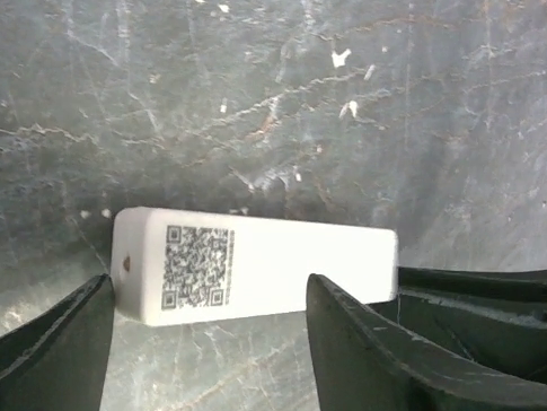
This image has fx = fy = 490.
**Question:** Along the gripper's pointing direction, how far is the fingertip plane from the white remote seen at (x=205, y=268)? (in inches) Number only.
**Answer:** 0.3

